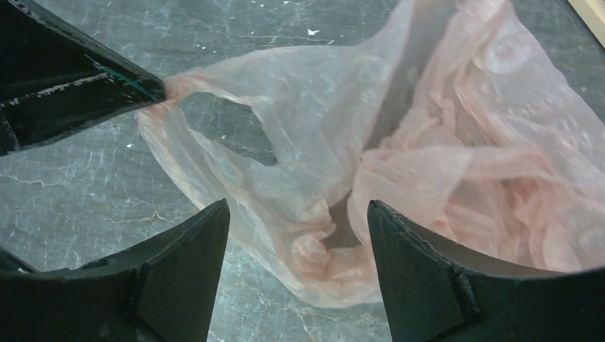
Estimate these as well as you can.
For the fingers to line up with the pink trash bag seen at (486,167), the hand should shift 120 millimeters right.
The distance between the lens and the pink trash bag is 196 millimeters.
